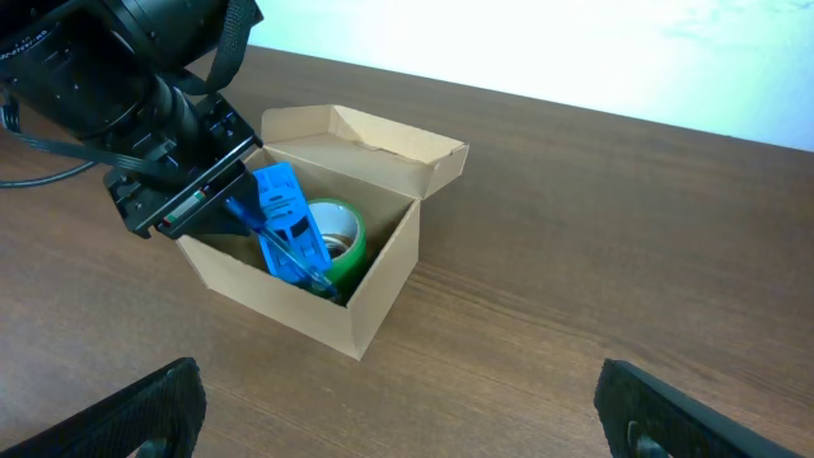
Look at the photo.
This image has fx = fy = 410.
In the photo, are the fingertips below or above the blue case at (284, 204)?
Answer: below
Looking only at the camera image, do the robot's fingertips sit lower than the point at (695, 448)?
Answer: no
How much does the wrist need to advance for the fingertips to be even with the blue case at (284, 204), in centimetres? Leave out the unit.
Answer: 29.3
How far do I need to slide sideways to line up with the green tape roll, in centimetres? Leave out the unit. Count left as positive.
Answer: +7.0
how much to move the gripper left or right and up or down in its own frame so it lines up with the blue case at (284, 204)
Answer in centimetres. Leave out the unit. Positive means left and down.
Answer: [+11.5, +7.1]
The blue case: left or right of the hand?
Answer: left
